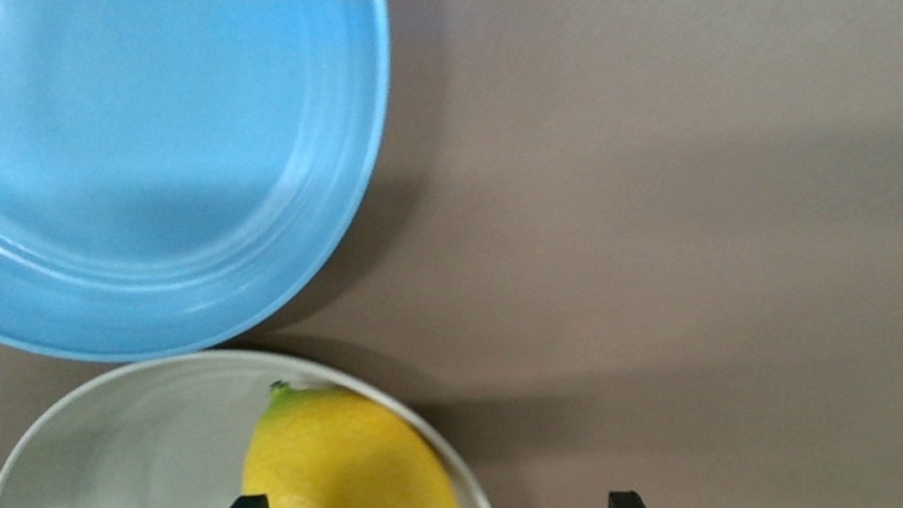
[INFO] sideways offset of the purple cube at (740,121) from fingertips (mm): can't see any purple cube
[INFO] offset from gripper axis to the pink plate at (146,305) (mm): pink plate not found
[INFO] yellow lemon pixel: (352,507)
